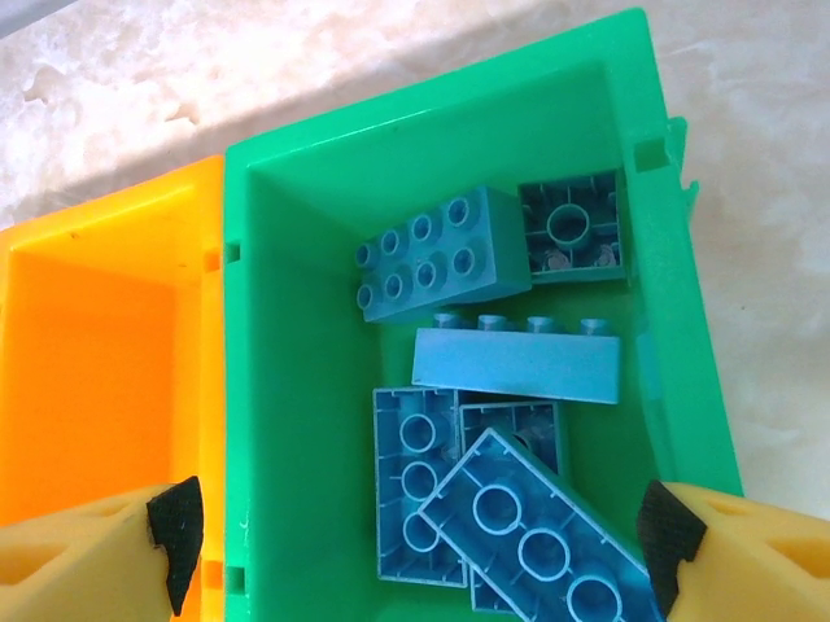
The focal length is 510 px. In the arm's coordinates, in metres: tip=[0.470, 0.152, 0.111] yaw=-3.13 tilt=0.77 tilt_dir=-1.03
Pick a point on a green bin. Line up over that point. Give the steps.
Green bin: at (292, 389)
Going straight down, the gripper lands at: (503, 476)
Error right in the picture ≈ -0.061 m
Error up in the picture ≈ 0.025 m
Picture right, in the arm's axes = (cos(yaw), sin(yaw)) = (cos(-3.13), sin(-3.13)) = (-1.000, -0.012)
Picture up, in the arm's axes = (-sin(yaw), cos(yaw)) = (0.012, -1.000)
Move = error right · picture right + error up · picture up = -0.061 · (-1.000, -0.012) + 0.025 · (0.012, -1.000) = (0.061, -0.024) m
Target = tip + move = (0.470, 0.152) + (0.061, -0.024) = (0.531, 0.128) m
Distance to move = √(0.061² + (-0.024)²) = 0.066 m
Already lined up (within 0.02 m)? 0.066 ≥ 0.02, so no
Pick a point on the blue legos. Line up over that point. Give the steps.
Blue legos: at (441, 253)
Going straight down, the gripper lands at: (503, 476)
Error right in the picture ≈ -0.020 m
Error up in the picture ≈ 0.070 m
Picture right, in the arm's axes = (cos(yaw), sin(yaw)) = (cos(-3.13), sin(-3.13)) = (-1.000, -0.012)
Picture up, in the arm's axes = (-sin(yaw), cos(yaw)) = (0.012, -1.000)
Move = error right · picture right + error up · picture up = -0.020 · (-1.000, -0.012) + 0.070 · (0.012, -1.000) = (0.021, -0.070) m
Target = tip + move = (0.470, 0.152) + (0.021, -0.070) = (0.491, 0.082) m
Distance to move = √(0.021² + (-0.070)²) = 0.073 m
Already lined up (within 0.02 m)? 0.073 ≥ 0.02, so no
